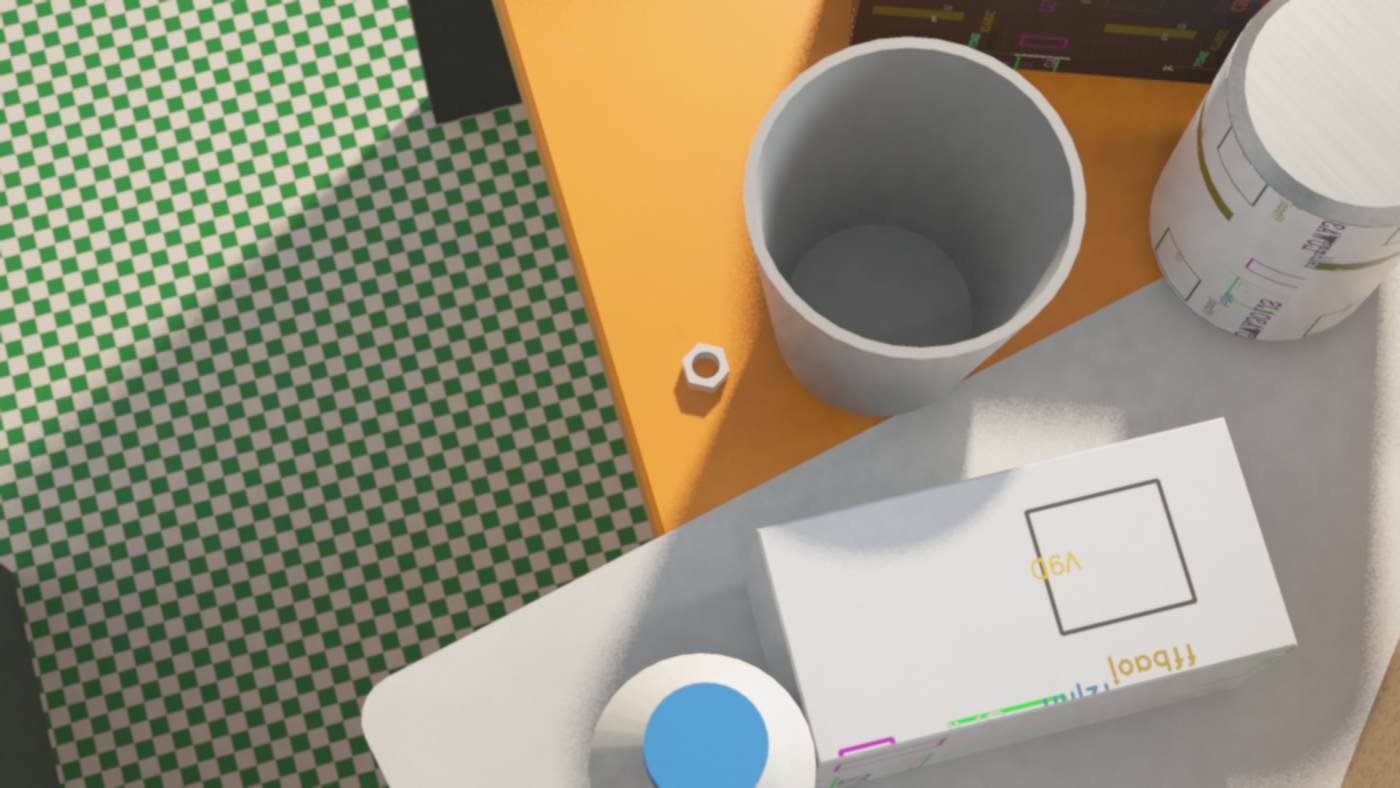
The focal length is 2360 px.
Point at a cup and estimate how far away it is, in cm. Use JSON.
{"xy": [908, 218], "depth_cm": 72.9}
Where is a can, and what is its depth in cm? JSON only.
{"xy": [1288, 173], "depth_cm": 62.9}
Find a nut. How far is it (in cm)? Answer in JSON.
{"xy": [710, 354], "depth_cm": 72.2}
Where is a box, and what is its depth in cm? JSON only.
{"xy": [1018, 603], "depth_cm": 63.4}
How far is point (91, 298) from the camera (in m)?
1.48
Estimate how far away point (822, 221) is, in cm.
72.1
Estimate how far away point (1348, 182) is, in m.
0.63
